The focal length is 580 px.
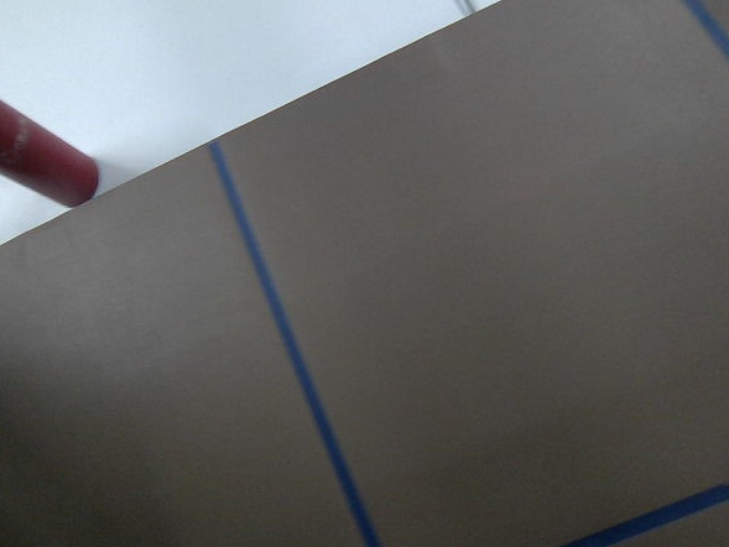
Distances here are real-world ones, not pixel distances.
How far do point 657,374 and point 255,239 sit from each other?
12.42 inches

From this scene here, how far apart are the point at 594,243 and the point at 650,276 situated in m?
0.044

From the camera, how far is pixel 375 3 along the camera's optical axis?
62.9 centimetres

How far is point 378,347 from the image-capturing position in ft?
1.416

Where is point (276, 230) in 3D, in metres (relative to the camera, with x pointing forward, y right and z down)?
(0.473, -0.072, -0.035)

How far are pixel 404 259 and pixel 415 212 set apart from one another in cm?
3.9

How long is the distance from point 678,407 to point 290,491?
0.275 meters

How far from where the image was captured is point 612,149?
16.95 inches

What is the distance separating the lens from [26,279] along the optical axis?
512 mm

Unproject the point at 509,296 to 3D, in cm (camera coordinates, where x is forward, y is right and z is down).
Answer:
(42.0, 10.6, 1.7)

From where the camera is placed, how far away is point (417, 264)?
44.0 centimetres

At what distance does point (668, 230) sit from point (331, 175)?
10.10 inches

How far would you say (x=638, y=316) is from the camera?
39.9 cm

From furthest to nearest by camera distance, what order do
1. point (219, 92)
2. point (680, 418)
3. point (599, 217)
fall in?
point (219, 92) → point (599, 217) → point (680, 418)

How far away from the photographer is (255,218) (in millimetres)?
479

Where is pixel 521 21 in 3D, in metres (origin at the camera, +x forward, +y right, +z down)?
(0.471, 0.128, -0.205)

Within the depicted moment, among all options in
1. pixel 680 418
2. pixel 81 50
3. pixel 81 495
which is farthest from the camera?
pixel 81 50

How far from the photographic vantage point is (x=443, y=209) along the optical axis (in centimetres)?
44.7

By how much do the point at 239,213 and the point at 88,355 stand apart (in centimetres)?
17.4

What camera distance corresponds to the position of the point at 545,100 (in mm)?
451

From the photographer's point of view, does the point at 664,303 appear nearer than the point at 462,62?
Yes

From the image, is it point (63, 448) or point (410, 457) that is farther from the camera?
point (63, 448)

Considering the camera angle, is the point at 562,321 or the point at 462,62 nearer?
the point at 562,321
